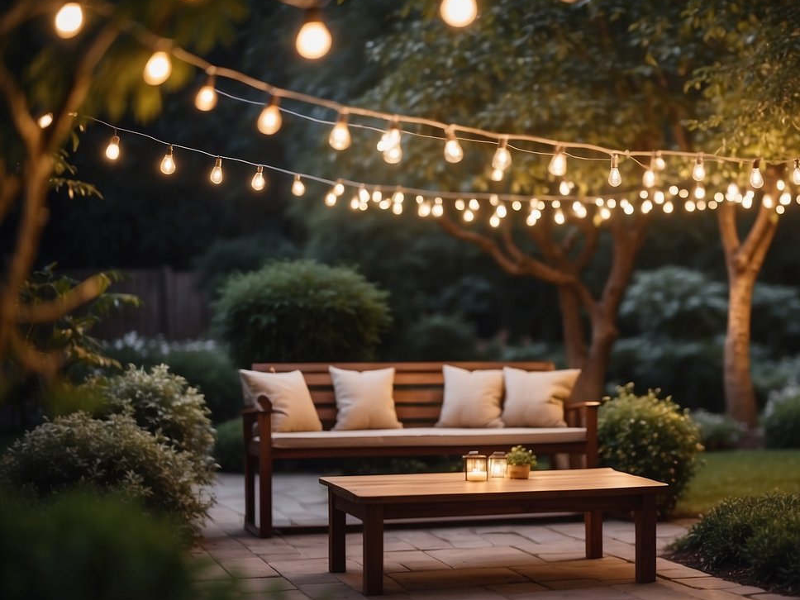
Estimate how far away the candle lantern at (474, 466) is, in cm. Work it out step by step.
Endpoints: (475, 450), (475, 481)
Real size: about 15.5 cm
Size in the image = 481 - 450 = 31 px
Focal length: about 1100 px
Distance from the camera = focal length * real size / size in the image = 1100 * 15.5 / 31 = 550.0 cm
